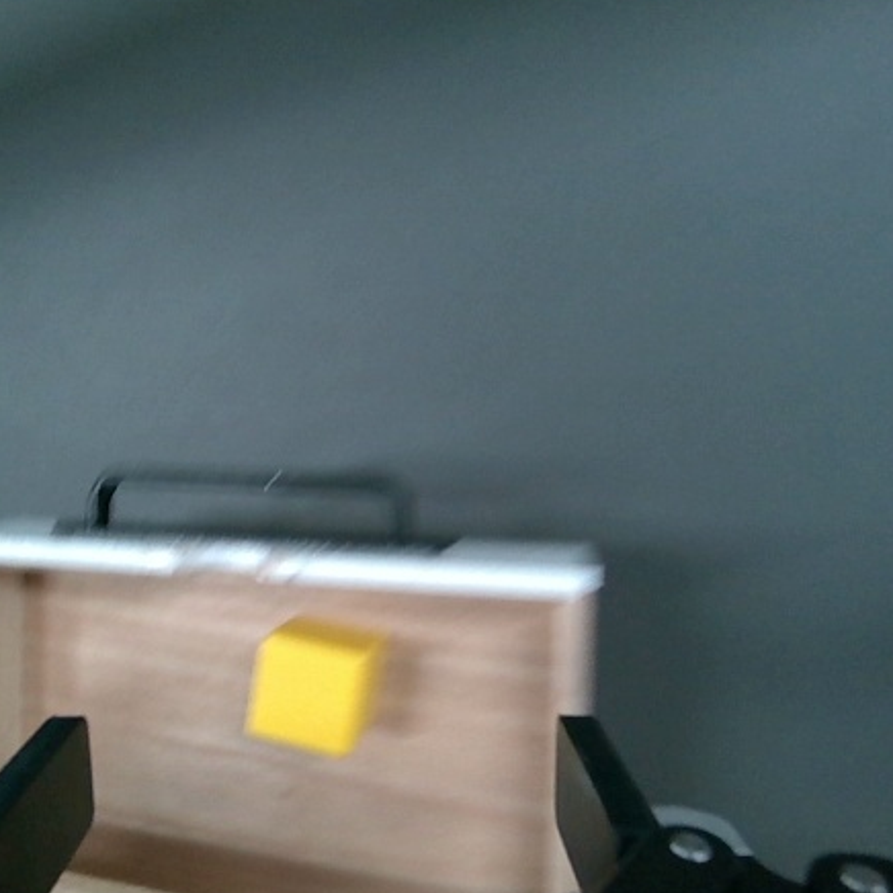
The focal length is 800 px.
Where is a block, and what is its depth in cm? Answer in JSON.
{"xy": [314, 687], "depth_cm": 37.8}
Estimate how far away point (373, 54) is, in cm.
49.2
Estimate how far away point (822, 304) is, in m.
0.45
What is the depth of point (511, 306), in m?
0.49
